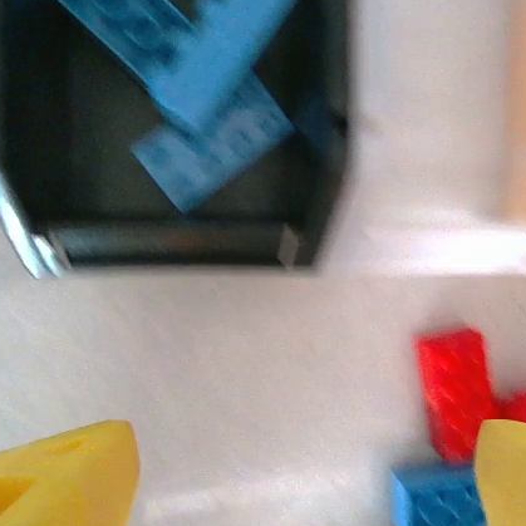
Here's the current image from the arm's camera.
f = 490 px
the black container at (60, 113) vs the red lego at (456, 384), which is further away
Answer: the red lego
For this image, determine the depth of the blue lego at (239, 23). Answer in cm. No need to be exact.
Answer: 19 cm
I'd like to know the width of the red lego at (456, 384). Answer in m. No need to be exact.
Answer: 0.03 m
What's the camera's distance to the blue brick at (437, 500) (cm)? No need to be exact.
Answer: 25 cm
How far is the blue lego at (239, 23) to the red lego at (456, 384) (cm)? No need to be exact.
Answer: 19 cm
